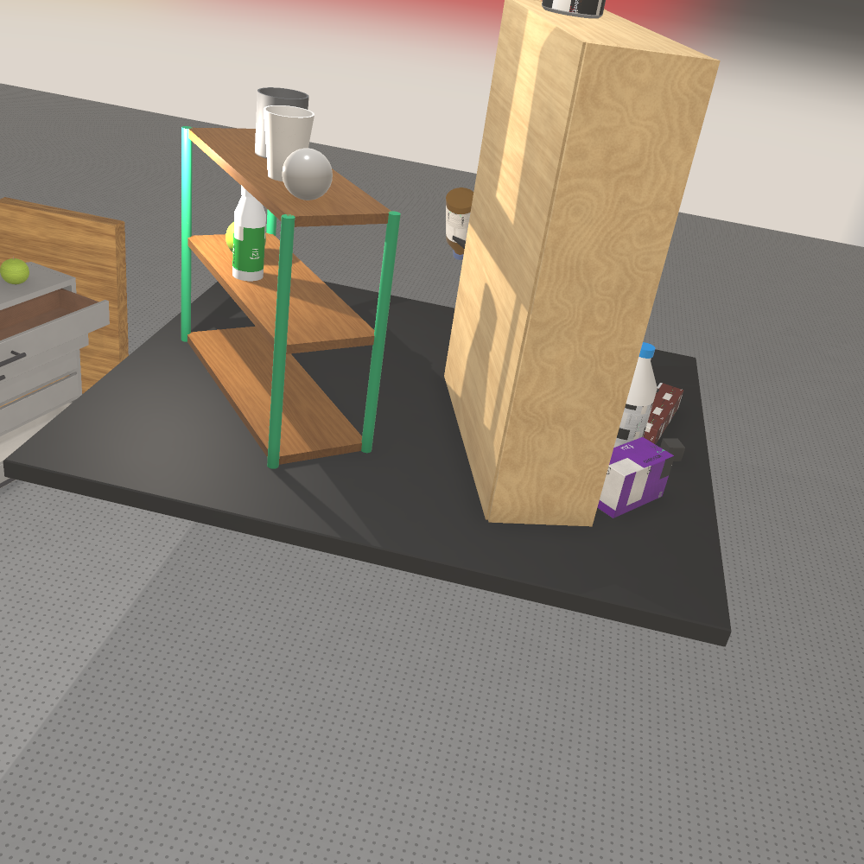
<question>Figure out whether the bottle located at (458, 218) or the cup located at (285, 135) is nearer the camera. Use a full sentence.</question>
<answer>Comparing how far the cup located at (285, 135) and the bottle located at (458, 218) are from the camera, the nearer is the cup.</answer>
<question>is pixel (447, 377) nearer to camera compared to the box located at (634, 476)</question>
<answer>No.</answer>
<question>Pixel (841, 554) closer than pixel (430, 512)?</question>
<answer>No.</answer>
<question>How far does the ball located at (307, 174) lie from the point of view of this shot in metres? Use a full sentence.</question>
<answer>The ball located at (307, 174) sits 1.21 metres from the camera.</answer>
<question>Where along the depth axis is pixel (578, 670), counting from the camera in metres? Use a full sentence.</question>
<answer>The depth of pixel (578, 670) is 2.14 metres.</answer>
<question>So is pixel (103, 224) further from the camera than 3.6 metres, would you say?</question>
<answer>No.</answer>
